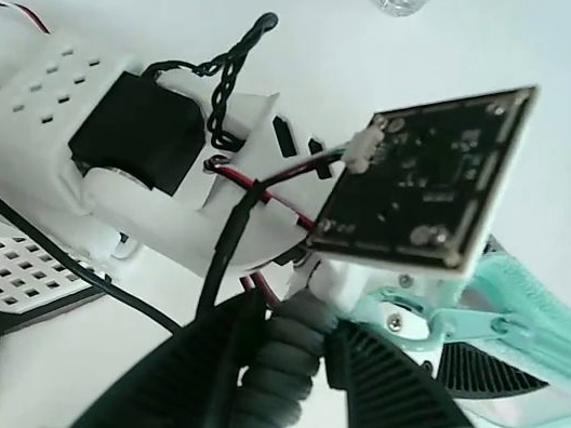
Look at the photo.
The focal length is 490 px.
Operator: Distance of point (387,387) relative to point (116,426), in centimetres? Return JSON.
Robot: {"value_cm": 5.1}
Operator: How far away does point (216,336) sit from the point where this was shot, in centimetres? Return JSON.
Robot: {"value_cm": 11.3}
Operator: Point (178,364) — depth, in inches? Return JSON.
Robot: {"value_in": 4.0}
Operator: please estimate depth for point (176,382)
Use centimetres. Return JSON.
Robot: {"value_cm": 9.7}
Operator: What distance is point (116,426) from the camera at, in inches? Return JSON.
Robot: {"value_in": 3.3}
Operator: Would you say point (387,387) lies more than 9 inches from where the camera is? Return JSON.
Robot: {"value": false}
